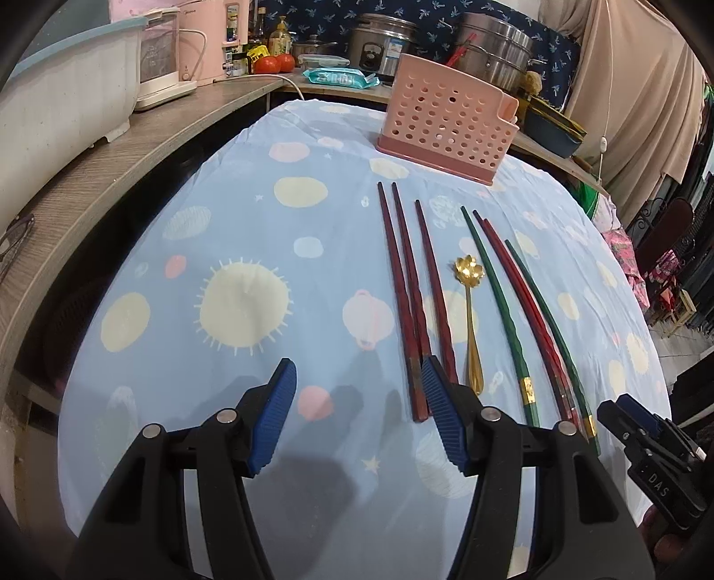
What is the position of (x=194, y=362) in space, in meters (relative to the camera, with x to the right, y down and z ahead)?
(-0.096, 0.043, 0.137)

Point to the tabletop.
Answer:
(241, 232)

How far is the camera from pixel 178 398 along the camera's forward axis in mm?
122

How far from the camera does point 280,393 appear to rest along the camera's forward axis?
0.097 metres

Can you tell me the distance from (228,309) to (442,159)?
0.332 metres

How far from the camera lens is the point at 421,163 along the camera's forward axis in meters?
0.344

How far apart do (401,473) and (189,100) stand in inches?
23.34

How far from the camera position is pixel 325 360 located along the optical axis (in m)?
0.156

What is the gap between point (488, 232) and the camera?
269 mm

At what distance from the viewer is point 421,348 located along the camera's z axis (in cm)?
16.9

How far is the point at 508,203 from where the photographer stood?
33.3 cm

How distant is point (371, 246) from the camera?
0.727ft

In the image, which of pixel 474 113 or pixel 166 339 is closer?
pixel 166 339

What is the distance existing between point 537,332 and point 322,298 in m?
0.179

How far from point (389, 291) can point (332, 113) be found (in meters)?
0.401

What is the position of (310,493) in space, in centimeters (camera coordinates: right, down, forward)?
(-2.4, 10.2, 10.8)

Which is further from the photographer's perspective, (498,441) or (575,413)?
(575,413)
